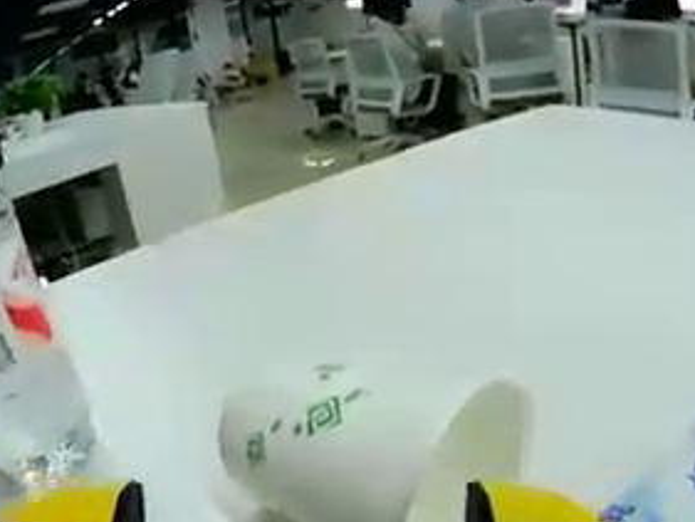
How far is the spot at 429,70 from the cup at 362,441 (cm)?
370.0 centimetres.
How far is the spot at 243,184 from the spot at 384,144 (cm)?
116.0 centimetres.
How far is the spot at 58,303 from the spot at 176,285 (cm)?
10.7 centimetres.
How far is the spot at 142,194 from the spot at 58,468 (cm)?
176.1 centimetres.
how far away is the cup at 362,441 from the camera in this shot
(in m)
0.125 metres.
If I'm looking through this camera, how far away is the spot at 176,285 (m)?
0.379 metres.
